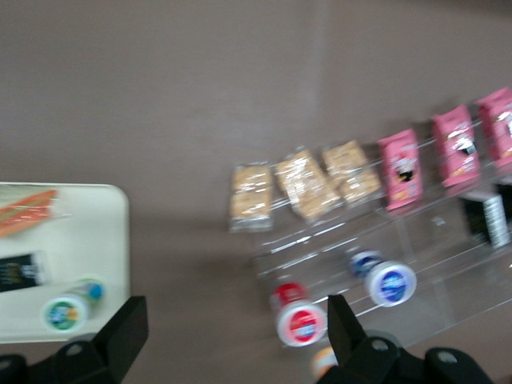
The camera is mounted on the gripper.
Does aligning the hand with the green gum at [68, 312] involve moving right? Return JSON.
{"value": false}

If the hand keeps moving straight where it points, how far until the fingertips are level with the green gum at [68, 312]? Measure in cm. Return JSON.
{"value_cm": 26.7}

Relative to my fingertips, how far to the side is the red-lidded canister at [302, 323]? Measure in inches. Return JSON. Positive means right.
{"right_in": 2.5}

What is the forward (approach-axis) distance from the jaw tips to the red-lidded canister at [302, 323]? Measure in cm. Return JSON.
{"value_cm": 21.8}

